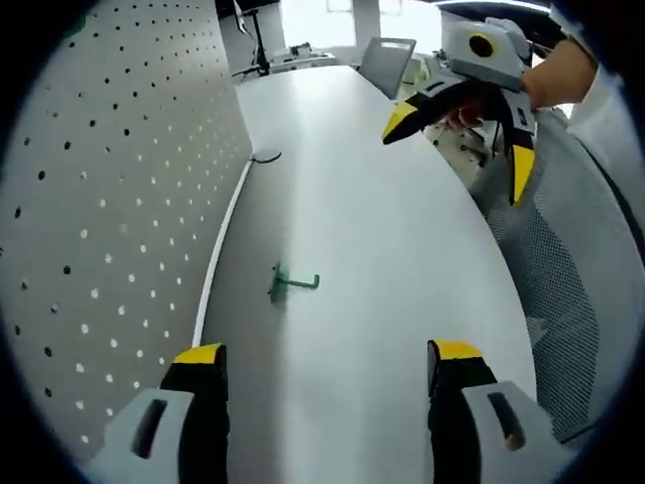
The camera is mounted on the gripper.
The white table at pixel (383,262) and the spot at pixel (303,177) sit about 7 inches from each other.
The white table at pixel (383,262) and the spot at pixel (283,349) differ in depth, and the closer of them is the spot at pixel (283,349).
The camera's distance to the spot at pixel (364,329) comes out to 7 inches.
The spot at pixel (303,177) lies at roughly 12 inches from the camera.
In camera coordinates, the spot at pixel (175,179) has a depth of 6 inches.
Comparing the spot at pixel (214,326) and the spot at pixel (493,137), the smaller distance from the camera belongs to the spot at pixel (214,326).
